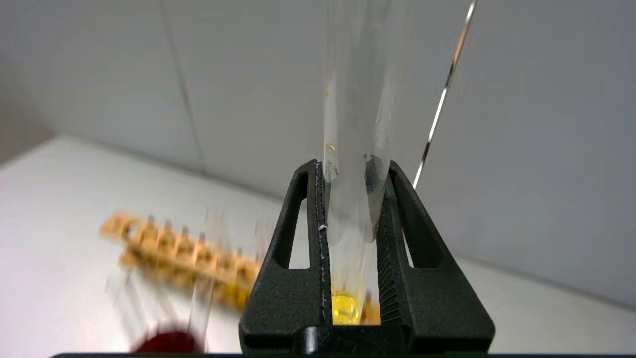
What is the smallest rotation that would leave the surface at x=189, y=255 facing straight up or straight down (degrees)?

6

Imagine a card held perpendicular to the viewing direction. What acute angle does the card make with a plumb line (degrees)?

40

